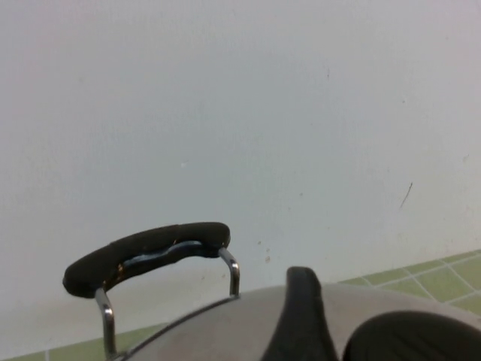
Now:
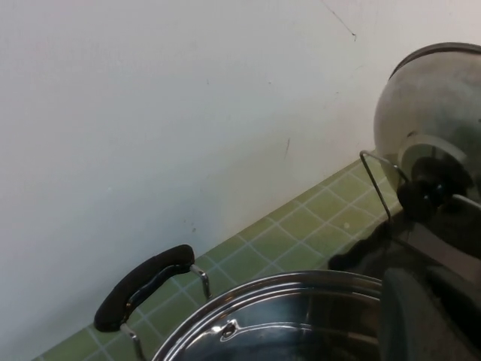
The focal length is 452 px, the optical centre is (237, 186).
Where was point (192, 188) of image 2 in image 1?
[282, 199]
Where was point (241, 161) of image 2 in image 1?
[348, 187]
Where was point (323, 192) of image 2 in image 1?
[442, 270]
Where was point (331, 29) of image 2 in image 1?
out of view
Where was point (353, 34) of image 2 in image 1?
out of view
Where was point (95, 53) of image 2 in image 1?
out of view
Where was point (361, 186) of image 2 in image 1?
out of view
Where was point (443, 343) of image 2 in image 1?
on the gripper
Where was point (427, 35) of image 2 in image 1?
out of view
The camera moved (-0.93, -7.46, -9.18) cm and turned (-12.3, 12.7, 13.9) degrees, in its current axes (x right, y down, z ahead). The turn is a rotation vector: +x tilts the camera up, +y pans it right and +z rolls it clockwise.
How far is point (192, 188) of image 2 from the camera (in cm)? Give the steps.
Same point in image 1: (282, 199)
Lens distortion: small
Without the rotation = (282, 199) rotated by (12.3, -12.7, -13.9) degrees = (172, 102)
Shift in y = 102 - 188 = -86 px
Pixels from centre = 102 - 186 = -84 px
Depth = (focal length · move down - pixels from centre · move ahead) / shift = (452 · (-7.46) - (-84) · (-9.18)) / (-86) = (-3371.92 - 771.12) / (-86) = -4143.04 / (-86) = 48.2 cm
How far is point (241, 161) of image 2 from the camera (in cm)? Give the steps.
Same point in image 1: (348, 187)
Lens distortion: small
Without the rotation = (348, 187) rotated by (12.3, -12.7, -13.9) degrees = (233, 76)
Shift in y = 76 - 161 = -85 px
Pixels from centre = 76 - 186 = -110 px
Depth = (focal length · move down - pixels from centre · move ahead) / shift = (452 · (-7.46) - (-110) · (-9.18)) / (-85) = (-3371.92 - 1009.8) / (-85) = -4381.72 / (-85) = 51.5 cm
